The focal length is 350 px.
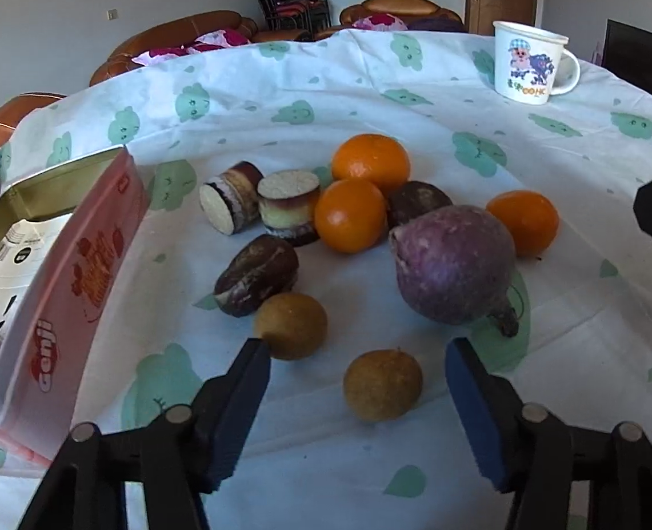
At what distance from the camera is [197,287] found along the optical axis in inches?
6.63

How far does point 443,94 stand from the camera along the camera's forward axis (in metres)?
0.361

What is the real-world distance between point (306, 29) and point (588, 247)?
4173mm

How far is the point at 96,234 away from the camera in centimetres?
16.5

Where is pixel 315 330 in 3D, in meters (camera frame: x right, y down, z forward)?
(-0.004, 0.024, 0.129)

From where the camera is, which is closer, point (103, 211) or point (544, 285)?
point (544, 285)

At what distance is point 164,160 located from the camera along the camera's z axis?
0.283 meters

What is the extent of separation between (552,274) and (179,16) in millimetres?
3684

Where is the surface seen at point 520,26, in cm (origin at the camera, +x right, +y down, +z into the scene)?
(25.7, -32.6, 33.7)

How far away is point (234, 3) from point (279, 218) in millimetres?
4334

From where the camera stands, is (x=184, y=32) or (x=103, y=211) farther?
(x=184, y=32)

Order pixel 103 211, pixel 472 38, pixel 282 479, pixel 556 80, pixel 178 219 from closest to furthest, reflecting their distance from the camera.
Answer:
pixel 282 479, pixel 103 211, pixel 178 219, pixel 556 80, pixel 472 38

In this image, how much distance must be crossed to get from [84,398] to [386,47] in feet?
1.562

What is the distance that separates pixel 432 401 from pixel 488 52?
1.672ft

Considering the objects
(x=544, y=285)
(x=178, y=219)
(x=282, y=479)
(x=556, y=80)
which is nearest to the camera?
(x=282, y=479)

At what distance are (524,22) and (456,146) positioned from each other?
4534 millimetres

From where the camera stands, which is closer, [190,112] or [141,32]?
[190,112]

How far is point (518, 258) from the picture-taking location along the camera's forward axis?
164mm

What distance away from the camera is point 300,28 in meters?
3.353

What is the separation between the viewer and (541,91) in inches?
13.19

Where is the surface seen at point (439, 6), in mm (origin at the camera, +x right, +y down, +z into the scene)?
(1276, -3081, 3149)

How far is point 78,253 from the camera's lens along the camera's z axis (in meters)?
0.146

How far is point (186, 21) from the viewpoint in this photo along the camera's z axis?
94.98 inches
